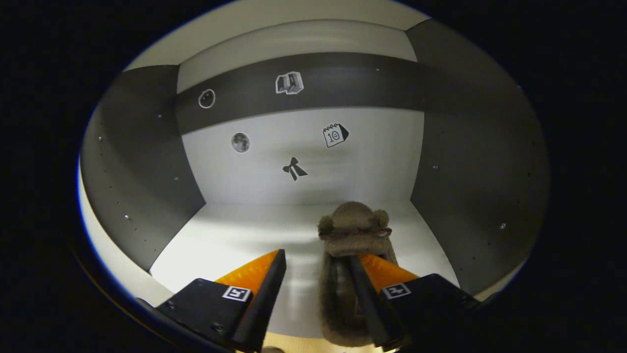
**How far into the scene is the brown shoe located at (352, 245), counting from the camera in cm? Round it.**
Around 13cm

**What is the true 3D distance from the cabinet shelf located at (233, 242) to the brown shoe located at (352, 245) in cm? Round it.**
Around 21cm

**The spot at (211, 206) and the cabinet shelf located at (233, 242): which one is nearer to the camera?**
The cabinet shelf located at (233, 242)

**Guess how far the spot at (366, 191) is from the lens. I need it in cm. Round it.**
Around 30cm

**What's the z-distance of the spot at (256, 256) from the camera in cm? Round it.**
Around 20cm

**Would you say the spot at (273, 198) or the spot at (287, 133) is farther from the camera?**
The spot at (273, 198)

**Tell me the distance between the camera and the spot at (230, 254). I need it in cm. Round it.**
Around 20cm

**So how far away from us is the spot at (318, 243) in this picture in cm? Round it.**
Around 23cm

